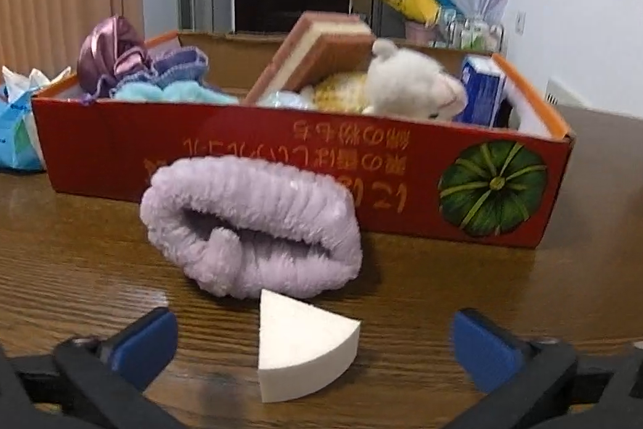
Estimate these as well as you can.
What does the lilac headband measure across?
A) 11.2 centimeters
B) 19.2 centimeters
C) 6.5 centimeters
C
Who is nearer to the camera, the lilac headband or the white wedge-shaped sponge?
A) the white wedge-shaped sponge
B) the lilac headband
A
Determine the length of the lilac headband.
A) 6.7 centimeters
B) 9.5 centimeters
B
